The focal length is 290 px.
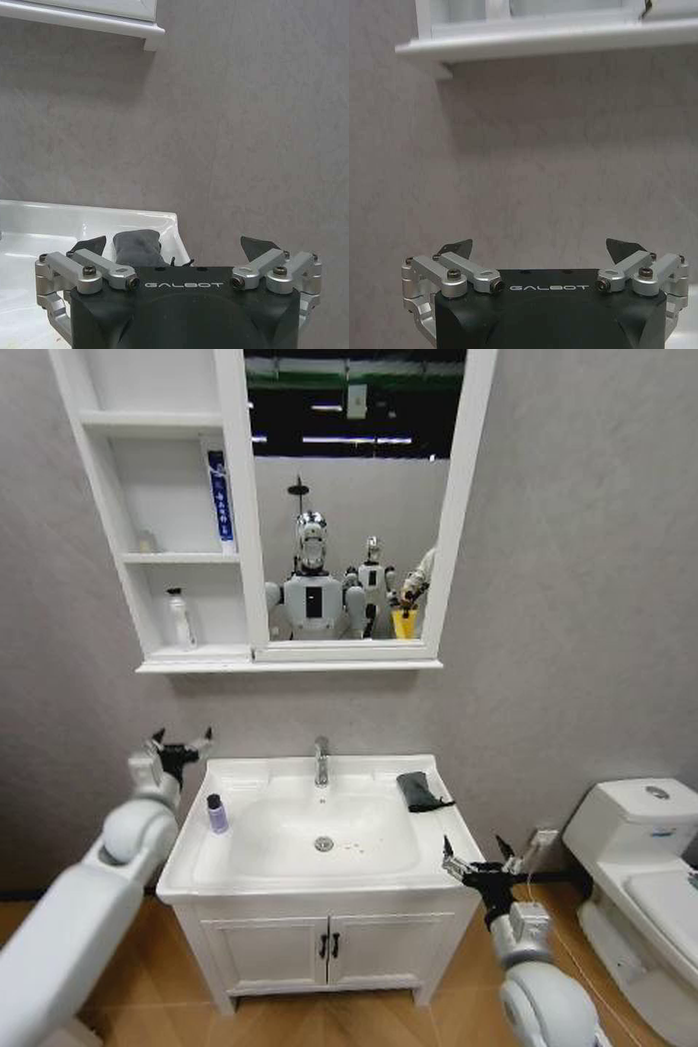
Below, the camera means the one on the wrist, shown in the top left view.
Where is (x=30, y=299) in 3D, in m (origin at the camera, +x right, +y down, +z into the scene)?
(-0.274, 0.239, 0.522)

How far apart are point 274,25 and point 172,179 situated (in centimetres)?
42.5

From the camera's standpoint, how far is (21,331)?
482 millimetres

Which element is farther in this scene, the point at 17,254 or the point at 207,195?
the point at 207,195

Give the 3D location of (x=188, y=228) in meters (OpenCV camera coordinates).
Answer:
(0.035, 0.134, 0.715)

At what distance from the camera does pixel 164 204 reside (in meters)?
0.693

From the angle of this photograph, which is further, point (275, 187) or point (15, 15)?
point (275, 187)

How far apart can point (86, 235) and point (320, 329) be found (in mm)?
732

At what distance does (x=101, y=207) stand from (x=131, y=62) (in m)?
0.336

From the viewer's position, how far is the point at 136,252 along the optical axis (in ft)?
1.700

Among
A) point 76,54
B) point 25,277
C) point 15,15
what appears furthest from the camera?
point 76,54

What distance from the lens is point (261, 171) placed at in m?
0.721

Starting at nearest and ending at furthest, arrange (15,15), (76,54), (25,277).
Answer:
(15,15) → (25,277) → (76,54)

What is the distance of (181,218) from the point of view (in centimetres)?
70.8

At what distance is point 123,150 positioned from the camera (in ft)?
2.136

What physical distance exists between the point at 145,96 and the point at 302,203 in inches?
19.23

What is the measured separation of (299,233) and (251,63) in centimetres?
45.7

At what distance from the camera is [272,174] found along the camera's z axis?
72.8 cm

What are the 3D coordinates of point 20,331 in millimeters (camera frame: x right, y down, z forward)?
(-273, 278, 482)

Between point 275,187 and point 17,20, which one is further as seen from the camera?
point 275,187

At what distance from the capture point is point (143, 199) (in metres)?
0.681

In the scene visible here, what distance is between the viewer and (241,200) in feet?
2.389

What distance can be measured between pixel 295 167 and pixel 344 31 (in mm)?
340
